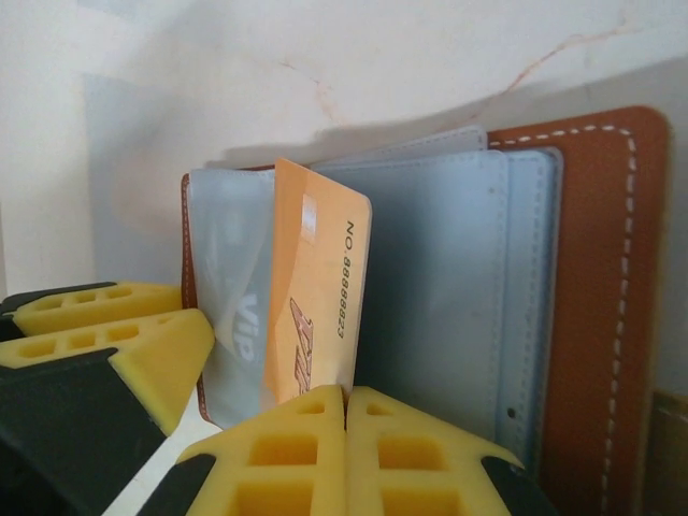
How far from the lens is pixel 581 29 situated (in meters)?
0.079

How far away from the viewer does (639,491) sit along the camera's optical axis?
6.9 cm

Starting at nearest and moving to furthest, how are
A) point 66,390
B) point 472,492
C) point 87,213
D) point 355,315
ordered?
point 472,492
point 355,315
point 66,390
point 87,213

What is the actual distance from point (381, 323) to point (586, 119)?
6.0 cm

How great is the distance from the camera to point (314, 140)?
0.429 feet

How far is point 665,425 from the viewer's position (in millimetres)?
71

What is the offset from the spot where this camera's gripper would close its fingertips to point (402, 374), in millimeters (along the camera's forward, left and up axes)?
(4, -13, 7)

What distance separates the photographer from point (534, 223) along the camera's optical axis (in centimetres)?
7.3

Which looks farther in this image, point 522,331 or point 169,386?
point 169,386

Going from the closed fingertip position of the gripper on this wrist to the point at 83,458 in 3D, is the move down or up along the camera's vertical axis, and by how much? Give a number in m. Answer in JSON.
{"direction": "down", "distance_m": 0.026}

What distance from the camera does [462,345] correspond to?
8.4cm

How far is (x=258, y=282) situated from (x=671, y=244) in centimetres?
10.5

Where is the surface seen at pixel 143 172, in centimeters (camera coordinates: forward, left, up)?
(22.1, 10.5, 4.5)

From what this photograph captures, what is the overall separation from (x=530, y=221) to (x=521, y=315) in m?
0.016

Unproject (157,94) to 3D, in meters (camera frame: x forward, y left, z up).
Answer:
(0.204, 0.090, 0.080)

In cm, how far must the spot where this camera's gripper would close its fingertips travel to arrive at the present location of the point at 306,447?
2.4

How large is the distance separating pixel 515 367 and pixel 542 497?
0.025 meters

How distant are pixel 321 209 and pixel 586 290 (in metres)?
0.054

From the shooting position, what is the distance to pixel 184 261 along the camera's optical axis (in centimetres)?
16.4

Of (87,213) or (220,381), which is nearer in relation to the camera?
(220,381)

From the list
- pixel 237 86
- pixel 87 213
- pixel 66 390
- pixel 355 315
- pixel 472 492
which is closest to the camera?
pixel 472 492

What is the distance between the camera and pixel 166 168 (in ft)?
0.663

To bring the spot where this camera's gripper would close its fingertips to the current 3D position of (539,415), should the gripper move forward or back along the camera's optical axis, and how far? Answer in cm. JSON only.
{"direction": "back", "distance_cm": 1.9}

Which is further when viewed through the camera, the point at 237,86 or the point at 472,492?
the point at 237,86

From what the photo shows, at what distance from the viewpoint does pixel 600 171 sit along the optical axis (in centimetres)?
6.8

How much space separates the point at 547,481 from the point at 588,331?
30 mm

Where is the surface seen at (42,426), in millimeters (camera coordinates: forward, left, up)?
(117, 84, -47)
